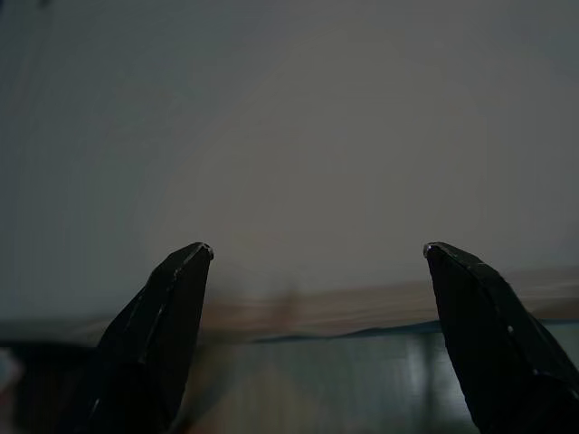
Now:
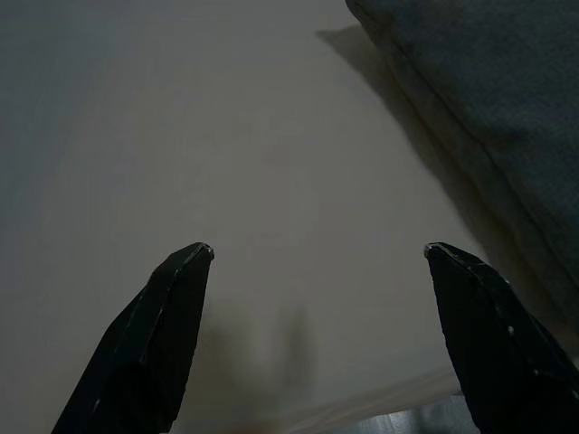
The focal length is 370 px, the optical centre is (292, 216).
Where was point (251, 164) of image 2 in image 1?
[502, 51]
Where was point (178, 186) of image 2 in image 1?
[421, 66]
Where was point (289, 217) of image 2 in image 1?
[555, 103]
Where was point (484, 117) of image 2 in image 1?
out of view
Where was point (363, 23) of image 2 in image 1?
out of view
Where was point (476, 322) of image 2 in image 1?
on the gripper
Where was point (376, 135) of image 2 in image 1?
out of view
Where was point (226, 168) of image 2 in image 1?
[473, 53]
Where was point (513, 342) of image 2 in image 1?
on the gripper
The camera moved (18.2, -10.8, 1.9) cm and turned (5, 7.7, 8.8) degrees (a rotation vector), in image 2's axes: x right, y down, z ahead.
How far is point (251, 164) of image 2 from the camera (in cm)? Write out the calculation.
Match in image 1: (502, 51)
Lens distortion: small
Corrected for the turn = (502, 51) rotated by (-5, -7.7, -8.8) degrees = (413, 73)
Parallax in x = 413 - 251 = 162 px
Pixels from centre = 413 - 292 = 121 px
Depth = (focal length · move right - pixels from centre · move ahead) / parallax = (370 · 18.2 - 121 · 1.9) / 162 = (6734 - 229.9) / 162 = 6504.1 / 162 = 40.1 cm
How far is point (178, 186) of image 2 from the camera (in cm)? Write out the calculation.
Match in image 1: (421, 66)
Lens distortion: small
Corrected for the turn = (421, 66) rotated by (-5, -7.7, -8.8) degrees = (344, 93)
Parallax in x = 344 - 178 = 166 px
Pixels from centre = 344 - 292 = 52 px
Depth = (focal length · move right - pixels from centre · move ahead) / parallax = (370 · 18.2 - 52 · 1.9) / 166 = (6734 - 98.8) / 166 = 6635.2 / 166 = 40.0 cm
